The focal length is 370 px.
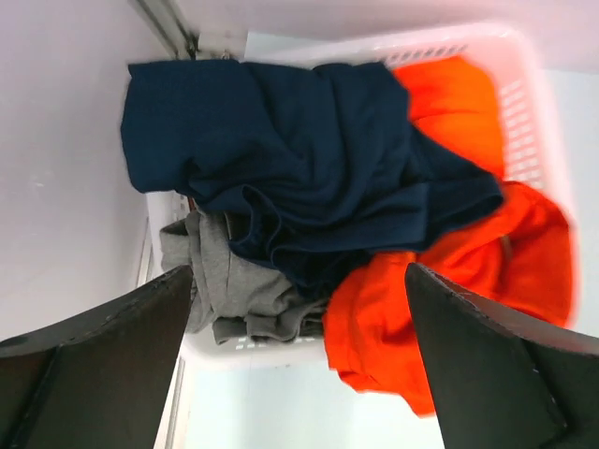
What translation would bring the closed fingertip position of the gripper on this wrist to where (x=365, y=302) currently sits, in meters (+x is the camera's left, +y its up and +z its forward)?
(-0.045, -0.034, 0.102)

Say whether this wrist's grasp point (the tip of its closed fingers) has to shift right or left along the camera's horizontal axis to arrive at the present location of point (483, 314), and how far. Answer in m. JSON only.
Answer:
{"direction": "right", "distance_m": 0.046}

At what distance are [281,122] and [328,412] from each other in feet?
1.03

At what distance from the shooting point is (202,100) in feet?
0.85

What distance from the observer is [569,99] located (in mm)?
400

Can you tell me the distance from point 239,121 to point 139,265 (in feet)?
0.84

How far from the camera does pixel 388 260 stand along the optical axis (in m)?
0.26

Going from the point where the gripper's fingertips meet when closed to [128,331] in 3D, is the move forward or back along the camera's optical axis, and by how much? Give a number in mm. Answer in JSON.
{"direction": "back", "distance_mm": 55}

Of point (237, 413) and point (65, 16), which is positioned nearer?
point (65, 16)

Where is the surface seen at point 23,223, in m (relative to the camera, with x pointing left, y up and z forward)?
(0.189, 0.003, 0.246)

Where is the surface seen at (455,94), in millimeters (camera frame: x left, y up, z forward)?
(-130, 113, 308)

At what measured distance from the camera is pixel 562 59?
1.258 ft

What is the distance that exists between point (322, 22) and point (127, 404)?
366 mm

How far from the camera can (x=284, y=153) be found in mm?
264

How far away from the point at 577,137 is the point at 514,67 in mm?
146

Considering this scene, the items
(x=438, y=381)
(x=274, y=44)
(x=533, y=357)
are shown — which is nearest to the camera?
(x=533, y=357)

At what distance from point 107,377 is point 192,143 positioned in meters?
0.20

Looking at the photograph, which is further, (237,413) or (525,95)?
(237,413)

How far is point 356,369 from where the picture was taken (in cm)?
26.7

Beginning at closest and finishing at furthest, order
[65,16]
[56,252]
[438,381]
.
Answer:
[438,381], [65,16], [56,252]

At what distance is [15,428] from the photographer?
61mm

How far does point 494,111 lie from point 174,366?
0.32m

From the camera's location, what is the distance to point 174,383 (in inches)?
16.25

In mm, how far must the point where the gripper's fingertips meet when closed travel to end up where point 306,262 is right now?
138

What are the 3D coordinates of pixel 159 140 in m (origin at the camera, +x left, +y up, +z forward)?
(0.100, 0.061, 0.255)

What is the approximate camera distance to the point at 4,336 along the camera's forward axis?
0.806 feet

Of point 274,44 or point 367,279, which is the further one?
point 274,44
